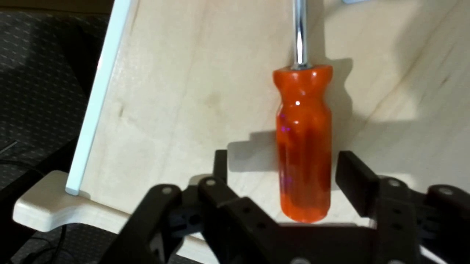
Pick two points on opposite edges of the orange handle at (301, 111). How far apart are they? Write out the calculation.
True size ≈ 2.6 cm
Opposite edges: (278, 111), (330, 111)
Size in pixels = 330 - 278 = 52 px
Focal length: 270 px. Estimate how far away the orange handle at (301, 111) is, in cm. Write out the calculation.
Depth = focal length × true size / size in pixels = 270 × 2.6 / 52 = 13.5 cm
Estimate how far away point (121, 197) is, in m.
0.180
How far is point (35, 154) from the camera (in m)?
0.951
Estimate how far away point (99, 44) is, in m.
0.805
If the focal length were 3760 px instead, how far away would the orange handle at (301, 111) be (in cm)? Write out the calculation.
Depth = focal length × true size / size in pixels = 3760 × 2.6 / 52 = 188.0 cm
